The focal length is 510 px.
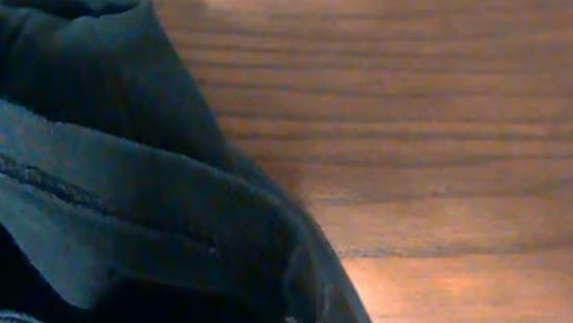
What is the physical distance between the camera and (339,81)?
0.499 feet

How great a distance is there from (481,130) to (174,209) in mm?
95

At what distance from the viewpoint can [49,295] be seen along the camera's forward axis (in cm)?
15.0

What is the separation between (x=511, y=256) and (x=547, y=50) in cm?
6.6

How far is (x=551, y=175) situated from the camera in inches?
6.11

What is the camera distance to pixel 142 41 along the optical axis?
0.477 feet

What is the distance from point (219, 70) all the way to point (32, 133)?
0.053m

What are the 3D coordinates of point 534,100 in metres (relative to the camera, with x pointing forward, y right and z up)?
(0.155, 0.078, 0.019)

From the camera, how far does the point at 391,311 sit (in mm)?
153

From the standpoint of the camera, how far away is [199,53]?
0.150m

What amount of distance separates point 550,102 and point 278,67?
3.39 inches

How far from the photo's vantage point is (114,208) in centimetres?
13.8

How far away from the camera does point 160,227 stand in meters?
0.140

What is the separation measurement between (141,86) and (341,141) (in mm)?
60

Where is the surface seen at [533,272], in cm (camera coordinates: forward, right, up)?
(15.5, 7.7, -3.4)

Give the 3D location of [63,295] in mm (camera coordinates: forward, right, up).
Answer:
(149, -63, -38)

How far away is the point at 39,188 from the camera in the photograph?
0.448 feet

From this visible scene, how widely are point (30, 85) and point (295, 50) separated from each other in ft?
0.251
